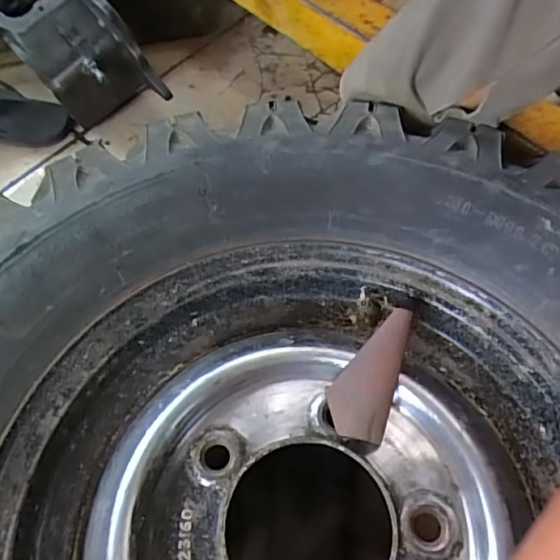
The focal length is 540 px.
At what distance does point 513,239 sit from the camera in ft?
1.422

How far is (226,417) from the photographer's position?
41.6 centimetres

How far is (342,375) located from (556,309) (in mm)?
172

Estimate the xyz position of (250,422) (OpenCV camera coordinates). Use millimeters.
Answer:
(-23, 110, 415)

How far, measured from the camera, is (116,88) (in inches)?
28.47

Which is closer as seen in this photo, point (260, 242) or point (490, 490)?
point (490, 490)

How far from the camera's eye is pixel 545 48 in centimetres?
40.4

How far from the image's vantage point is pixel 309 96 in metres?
0.821

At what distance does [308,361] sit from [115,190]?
0.220 meters

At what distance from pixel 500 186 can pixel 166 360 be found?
31.9 centimetres

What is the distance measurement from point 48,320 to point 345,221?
10.01 inches

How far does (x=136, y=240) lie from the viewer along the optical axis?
449mm

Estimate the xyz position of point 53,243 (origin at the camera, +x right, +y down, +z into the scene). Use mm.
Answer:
(-182, -30, 433)

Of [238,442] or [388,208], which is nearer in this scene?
[238,442]

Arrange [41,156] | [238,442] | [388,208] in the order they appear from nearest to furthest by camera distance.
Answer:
[238,442] → [388,208] → [41,156]

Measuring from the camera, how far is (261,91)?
0.845 meters

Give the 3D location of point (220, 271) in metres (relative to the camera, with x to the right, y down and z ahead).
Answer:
(-0.051, -0.007, 0.463)

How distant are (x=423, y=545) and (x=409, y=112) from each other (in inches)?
15.27

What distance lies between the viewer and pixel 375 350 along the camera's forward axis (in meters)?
0.413

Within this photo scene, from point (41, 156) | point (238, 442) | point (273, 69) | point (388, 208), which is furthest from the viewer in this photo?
point (273, 69)

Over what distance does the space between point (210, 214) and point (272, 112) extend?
14.0 centimetres

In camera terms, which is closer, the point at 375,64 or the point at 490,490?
the point at 490,490

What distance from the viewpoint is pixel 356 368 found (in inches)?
16.25
